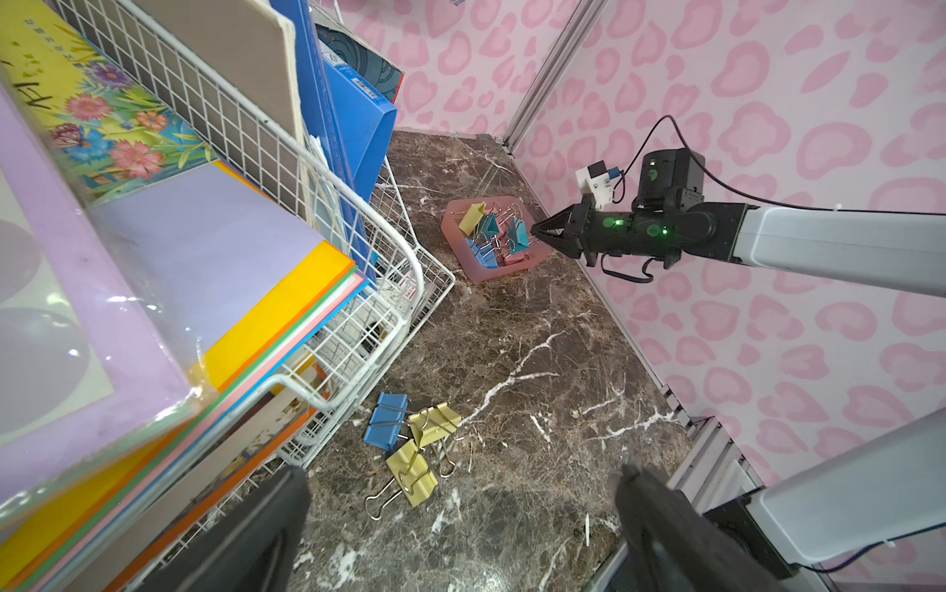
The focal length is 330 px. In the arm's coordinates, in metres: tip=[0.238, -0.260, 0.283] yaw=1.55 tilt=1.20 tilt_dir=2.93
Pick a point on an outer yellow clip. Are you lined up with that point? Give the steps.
Outer yellow clip: pixel (412, 470)
Spot straight below the gripper: (326, 549)
Error right in the image ≈ 0.063 m
Error up in the image ≈ 0.060 m
Image right, in the arm's axes = (cos(yaw), sin(yaw)) = (cos(1.55), sin(1.55)) = (0.021, 1.000)
Image up, in the arm's axes = (-sin(yaw), cos(yaw)) = (-1.000, 0.021)
Move = error right × image right + error up × image up = 0.063 × (0.021, 1.000) + 0.060 × (-1.000, 0.021) = (-0.059, 0.064) m
Goal = tip + move = (0.238, -0.260) + (-0.059, 0.064) = (0.179, -0.196) m
Distance to move = √((-0.059)² + 0.064²) = 0.087 m
Lined up (within 0.02 m)? 0.087 ≥ 0.02, so no
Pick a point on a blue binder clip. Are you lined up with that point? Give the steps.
Blue binder clip: pixel (387, 419)
Spot straight below the gripper: (326, 549)
Error right in the image ≈ 0.033 m
Error up in the image ≈ 0.104 m
Image right, in the arm's axes = (cos(yaw), sin(yaw)) = (cos(1.55), sin(1.55)) = (0.021, 1.000)
Image up, in the arm's axes = (-sin(yaw), cos(yaw)) = (-1.000, 0.021)
Move = error right × image right + error up × image up = 0.033 × (0.021, 1.000) + 0.104 × (-1.000, 0.021) = (-0.103, 0.035) m
Goal = tip + move = (0.238, -0.260) + (-0.103, 0.035) = (0.135, -0.225) m
Distance to move = √((-0.103)² + 0.035²) = 0.109 m
Lined up (within 0.02 m)? 0.109 ≥ 0.02, so no
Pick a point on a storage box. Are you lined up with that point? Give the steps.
Storage box: pixel (476, 271)
Spot straight below the gripper: (326, 549)
Error right in the image ≈ 0.136 m
Error up in the image ≈ 0.331 m
Image right, in the arm's axes = (cos(yaw), sin(yaw)) = (cos(1.55), sin(1.55)) = (0.021, 1.000)
Image up, in the arm's axes = (-sin(yaw), cos(yaw)) = (-1.000, 0.021)
Move = error right × image right + error up × image up = 0.136 × (0.021, 1.000) + 0.331 × (-1.000, 0.021) = (-0.328, 0.143) m
Goal = tip + move = (0.238, -0.260) + (-0.328, 0.143) = (-0.090, -0.117) m
Distance to move = √((-0.328)² + 0.143²) = 0.358 m
Lined up (within 0.02 m)? 0.358 ≥ 0.02, so no
